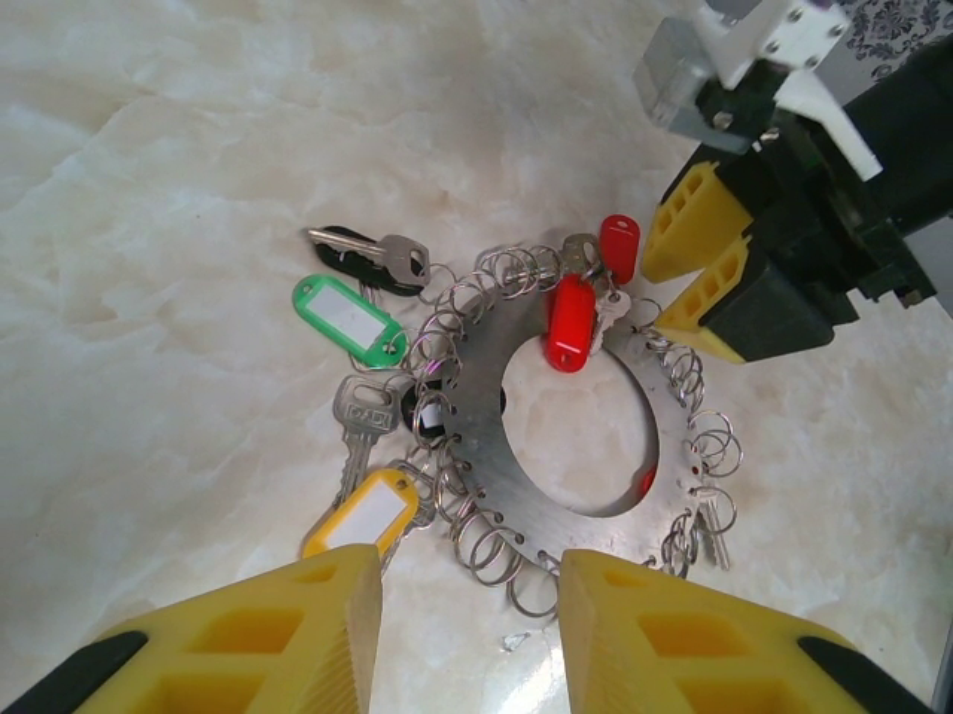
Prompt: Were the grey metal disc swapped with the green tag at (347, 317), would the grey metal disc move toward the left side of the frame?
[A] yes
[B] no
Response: [A]

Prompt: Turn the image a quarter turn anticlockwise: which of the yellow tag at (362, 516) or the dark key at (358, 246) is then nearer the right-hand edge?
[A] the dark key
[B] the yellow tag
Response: [B]

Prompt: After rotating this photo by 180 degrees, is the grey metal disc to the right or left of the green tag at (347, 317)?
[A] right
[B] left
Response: [B]

